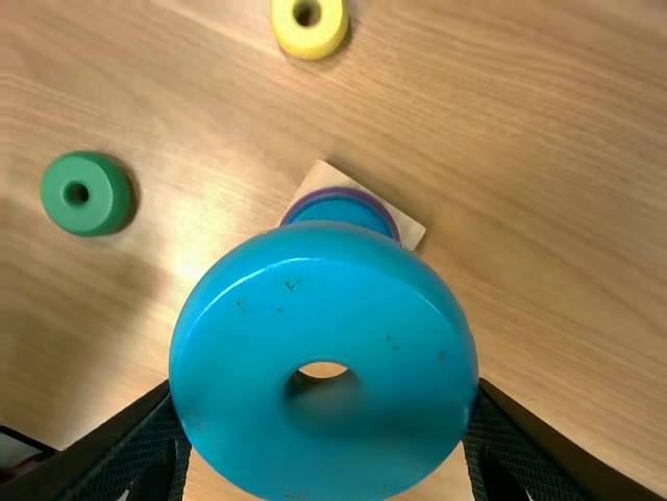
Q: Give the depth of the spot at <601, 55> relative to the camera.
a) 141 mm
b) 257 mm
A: b
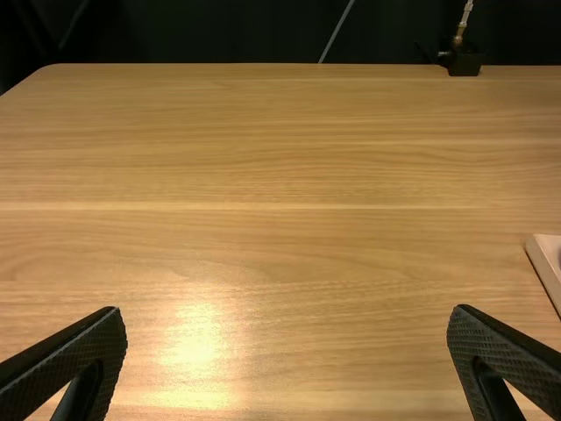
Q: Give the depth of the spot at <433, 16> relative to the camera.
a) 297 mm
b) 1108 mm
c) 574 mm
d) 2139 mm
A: c
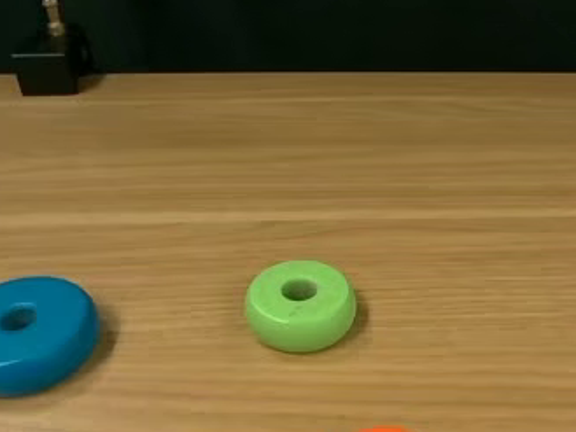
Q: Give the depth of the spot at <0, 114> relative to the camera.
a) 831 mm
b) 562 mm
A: b
